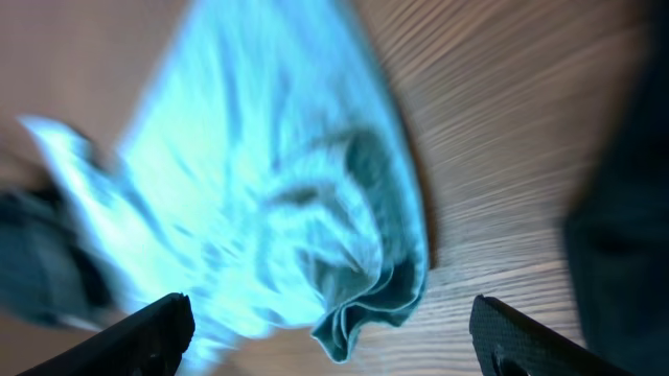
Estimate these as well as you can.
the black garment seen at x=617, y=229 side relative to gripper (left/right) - Right
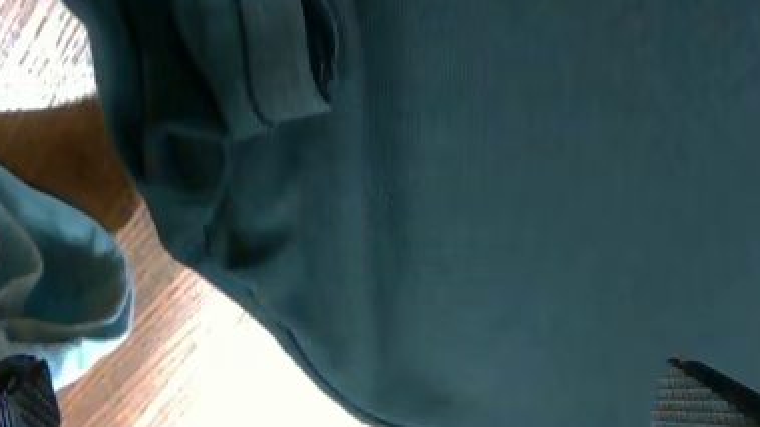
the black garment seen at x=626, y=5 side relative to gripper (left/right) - Right
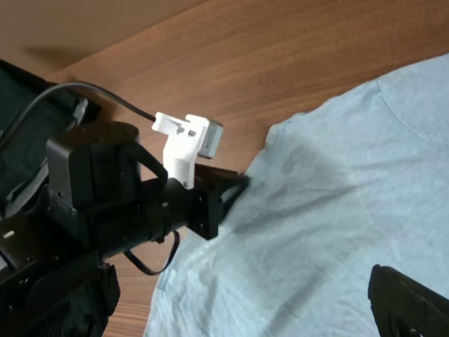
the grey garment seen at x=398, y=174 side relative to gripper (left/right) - Right
